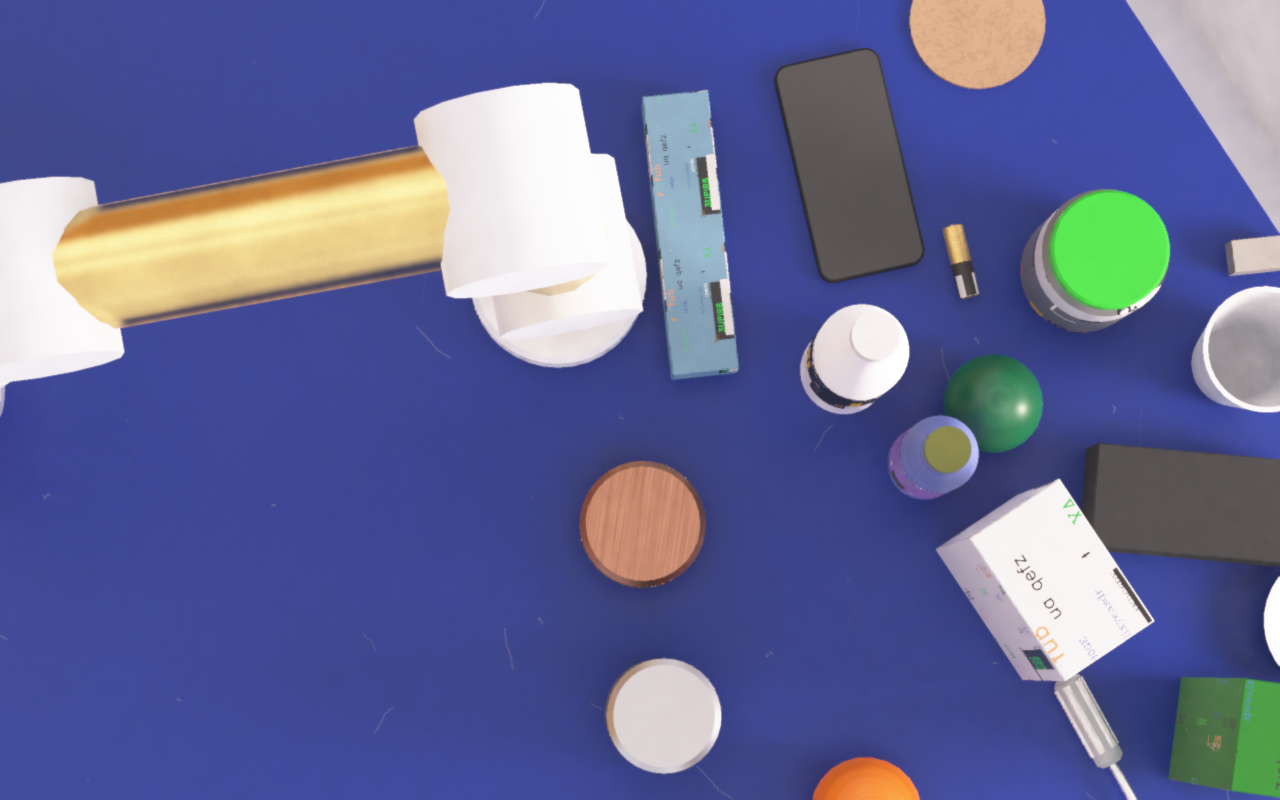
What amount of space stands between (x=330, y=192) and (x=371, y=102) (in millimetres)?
469

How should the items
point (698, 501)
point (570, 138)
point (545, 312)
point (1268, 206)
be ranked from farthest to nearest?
point (1268, 206)
point (698, 501)
point (545, 312)
point (570, 138)

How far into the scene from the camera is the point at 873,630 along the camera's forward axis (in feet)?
7.092

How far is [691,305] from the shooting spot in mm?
2141

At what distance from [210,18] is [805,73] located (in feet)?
1.355

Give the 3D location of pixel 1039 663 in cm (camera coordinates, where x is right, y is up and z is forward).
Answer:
(25.7, -16.9, 203.4)

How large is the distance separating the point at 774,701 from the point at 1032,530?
10.35 inches

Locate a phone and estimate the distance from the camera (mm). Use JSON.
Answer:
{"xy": [849, 165], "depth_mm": 2180}

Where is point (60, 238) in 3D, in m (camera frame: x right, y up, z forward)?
(-0.321, 0.089, 1.753)

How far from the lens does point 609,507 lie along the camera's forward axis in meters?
2.130

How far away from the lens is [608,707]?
2047mm

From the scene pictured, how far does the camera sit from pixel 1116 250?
206.1 centimetres

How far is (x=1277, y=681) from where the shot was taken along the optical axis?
2165 mm

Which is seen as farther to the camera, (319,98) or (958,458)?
(319,98)

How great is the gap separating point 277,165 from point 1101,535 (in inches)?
24.26

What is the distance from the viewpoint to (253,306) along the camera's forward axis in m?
2.171

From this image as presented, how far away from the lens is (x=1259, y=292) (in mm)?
2086

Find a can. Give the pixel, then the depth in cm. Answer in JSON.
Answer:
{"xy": [642, 524], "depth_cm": 212.9}

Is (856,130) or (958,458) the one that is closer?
(958,458)
